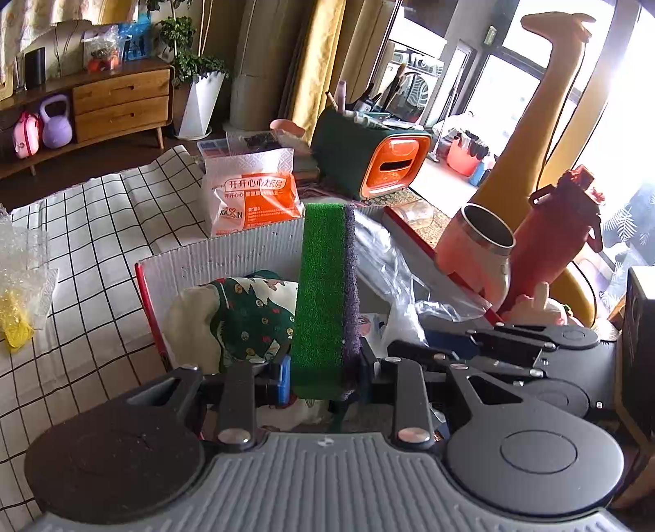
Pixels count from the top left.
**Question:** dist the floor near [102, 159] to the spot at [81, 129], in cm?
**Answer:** About 24.3 centimeters.

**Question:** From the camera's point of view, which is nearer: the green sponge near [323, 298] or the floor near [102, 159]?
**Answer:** The green sponge.

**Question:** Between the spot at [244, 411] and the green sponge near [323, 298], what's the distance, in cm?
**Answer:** About 7.6 centimeters.

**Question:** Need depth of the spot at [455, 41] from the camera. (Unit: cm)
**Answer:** About 169.9 centimeters.

